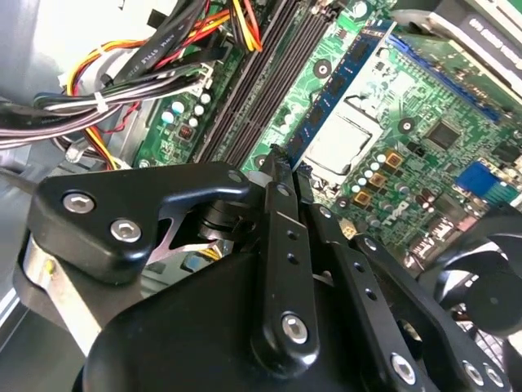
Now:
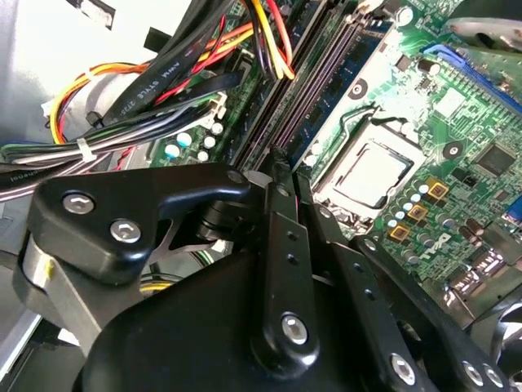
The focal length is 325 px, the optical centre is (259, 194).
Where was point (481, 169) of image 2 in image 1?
[431, 143]
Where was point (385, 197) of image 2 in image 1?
[349, 165]
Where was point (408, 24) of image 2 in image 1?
[363, 16]
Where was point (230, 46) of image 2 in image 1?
[214, 26]
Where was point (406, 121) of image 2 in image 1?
[365, 98]
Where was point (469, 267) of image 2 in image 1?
[426, 233]
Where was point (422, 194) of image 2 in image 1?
[380, 163]
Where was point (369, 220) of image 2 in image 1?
[336, 185]
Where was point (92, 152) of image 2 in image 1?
[106, 103]
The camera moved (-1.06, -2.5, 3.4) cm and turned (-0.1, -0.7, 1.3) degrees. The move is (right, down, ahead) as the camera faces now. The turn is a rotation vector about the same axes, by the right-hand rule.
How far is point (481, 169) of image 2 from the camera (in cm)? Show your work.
Match in image 1: (431, 143)
Lens distortion: small
Without the rotation = (431, 143) rotated by (0.1, 0.7, -1.3) degrees = (435, 138)
Parallax in x = 435 - 481 = -46 px
Pixels from centre = 435 - 259 = 176 px
Depth = (focal length * move right - pixels from centre * move ahead) / parallax = (325 * (-1.06) - 176 * 3.4) / (-46) = (-344.5 - 598.4) / (-46) = -942.9 / (-46) = 20.5 cm
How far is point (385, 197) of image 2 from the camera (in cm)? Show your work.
Match in image 1: (349, 165)
Lens distortion: small
Without the rotation = (349, 165) rotated by (0.1, 0.7, -1.3) degrees = (353, 162)
Parallax in y = 162 - 197 = -35 px
Pixels from centre = 162 - 194 = -32 px
Depth = (focal length * move down - pixels from centre * move ahead) / parallax = (325 * (-2.5) - (-32) * 3.4) / (-35) = (-812.5 - (-108.8)) / (-35) = -703.7 / (-35) = 20.1 cm
